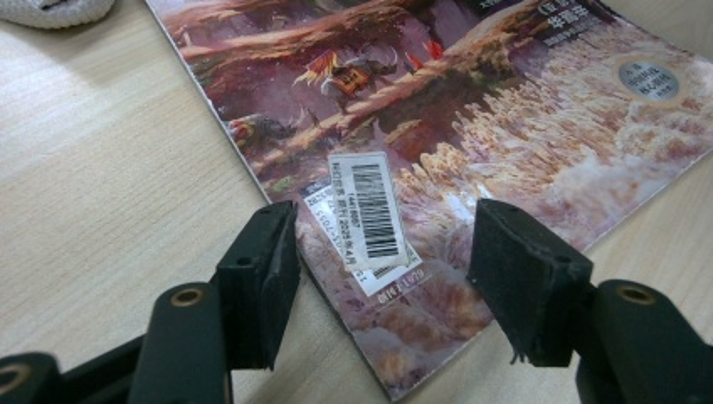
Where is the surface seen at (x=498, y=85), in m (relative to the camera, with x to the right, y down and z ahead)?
(0.057, -0.047, 0.147)

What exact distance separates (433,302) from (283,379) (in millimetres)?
45

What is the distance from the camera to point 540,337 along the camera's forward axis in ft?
0.22

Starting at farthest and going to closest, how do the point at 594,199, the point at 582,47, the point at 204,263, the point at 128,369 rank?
the point at 582,47
the point at 594,199
the point at 204,263
the point at 128,369

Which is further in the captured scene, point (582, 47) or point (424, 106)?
point (582, 47)

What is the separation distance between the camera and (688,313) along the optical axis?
11.5 cm

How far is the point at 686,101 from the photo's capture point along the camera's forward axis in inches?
6.07

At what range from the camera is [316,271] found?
4.09 inches

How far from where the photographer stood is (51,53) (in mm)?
135

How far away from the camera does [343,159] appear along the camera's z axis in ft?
0.40

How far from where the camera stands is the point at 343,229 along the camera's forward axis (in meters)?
0.11

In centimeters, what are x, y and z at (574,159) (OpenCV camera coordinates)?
(8.0, -1.6, 13.3)

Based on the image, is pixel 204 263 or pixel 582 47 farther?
pixel 582 47

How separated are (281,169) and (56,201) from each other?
0.07 m

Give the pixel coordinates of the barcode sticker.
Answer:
[370,209]

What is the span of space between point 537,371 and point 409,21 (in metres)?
0.14

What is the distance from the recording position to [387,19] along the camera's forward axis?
0.518 ft
